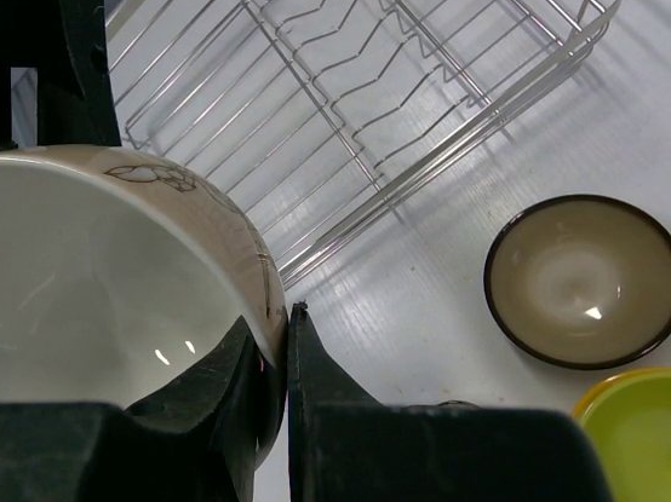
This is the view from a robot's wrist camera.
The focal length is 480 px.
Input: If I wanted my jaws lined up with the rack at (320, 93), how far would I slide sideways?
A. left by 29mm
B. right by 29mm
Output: B
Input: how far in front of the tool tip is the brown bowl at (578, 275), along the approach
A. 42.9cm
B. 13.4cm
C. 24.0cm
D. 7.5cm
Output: B
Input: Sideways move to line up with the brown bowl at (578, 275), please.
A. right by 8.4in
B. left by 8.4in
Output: A
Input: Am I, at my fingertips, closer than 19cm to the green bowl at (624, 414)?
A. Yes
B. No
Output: B
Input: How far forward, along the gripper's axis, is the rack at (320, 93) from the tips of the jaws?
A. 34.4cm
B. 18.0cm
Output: A
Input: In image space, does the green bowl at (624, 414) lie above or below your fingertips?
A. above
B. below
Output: B
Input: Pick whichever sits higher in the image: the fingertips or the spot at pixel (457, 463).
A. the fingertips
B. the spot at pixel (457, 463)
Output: A
